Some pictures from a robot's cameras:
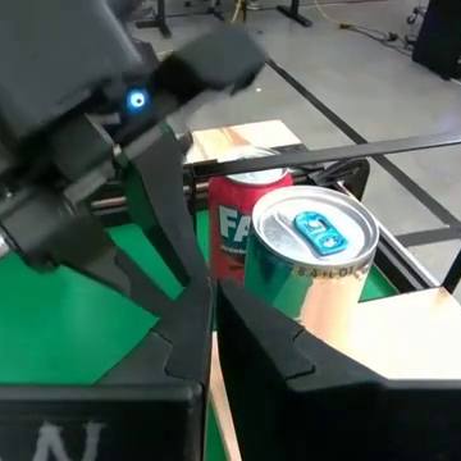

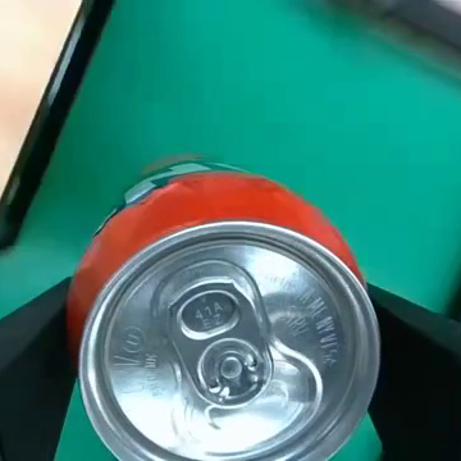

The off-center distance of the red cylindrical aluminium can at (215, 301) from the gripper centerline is 0.4 cm to the left.
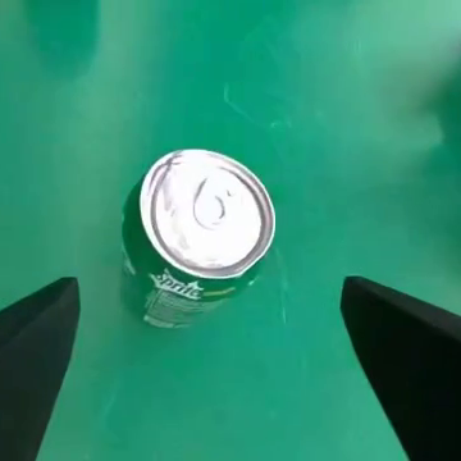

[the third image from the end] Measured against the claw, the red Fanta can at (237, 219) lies right.
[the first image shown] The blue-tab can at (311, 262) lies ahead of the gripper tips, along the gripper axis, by 4.8 cm.
